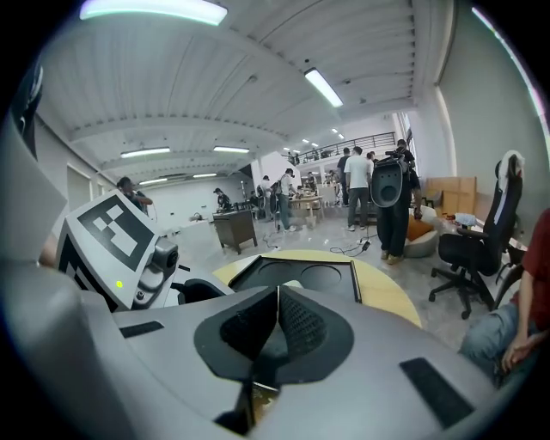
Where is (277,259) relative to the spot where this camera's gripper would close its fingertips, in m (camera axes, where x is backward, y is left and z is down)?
(-0.248, -0.004, 0.044)

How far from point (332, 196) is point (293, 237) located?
100.64 inches

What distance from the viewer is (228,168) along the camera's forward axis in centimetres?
526.8

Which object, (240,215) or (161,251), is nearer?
(161,251)

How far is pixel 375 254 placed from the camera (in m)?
1.552

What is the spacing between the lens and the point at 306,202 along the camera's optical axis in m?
3.342

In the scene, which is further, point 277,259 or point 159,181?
point 159,181

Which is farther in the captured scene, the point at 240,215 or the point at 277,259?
the point at 240,215

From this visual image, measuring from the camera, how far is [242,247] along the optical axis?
2751 mm

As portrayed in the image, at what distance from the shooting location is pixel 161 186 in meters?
4.344

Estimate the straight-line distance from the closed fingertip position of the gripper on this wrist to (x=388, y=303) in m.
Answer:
0.306

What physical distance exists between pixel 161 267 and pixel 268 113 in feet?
11.934

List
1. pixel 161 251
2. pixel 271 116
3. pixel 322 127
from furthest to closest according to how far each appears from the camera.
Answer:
pixel 322 127
pixel 271 116
pixel 161 251

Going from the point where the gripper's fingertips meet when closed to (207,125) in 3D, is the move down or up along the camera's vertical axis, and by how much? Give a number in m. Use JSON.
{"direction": "up", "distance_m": 2.275}

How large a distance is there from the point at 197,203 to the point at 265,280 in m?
6.189

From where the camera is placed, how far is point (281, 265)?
0.326m

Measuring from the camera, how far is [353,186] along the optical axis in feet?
7.600

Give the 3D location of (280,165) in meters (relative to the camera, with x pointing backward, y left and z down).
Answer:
(-5.259, -0.108, -2.512)

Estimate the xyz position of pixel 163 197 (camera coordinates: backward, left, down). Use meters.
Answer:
(-4.444, 4.883, -1.156)

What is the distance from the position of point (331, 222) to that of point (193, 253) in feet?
11.696

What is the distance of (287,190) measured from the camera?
306.0 centimetres

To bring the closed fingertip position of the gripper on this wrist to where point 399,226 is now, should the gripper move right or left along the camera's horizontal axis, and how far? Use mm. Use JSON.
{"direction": "right", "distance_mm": 1341}

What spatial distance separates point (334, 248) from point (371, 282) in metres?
1.807

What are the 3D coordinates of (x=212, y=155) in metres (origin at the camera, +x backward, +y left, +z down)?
(-4.014, 2.315, -2.421)

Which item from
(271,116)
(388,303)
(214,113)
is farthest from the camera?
(271,116)

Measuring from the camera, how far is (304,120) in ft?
10.048

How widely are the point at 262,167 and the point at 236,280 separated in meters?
5.352
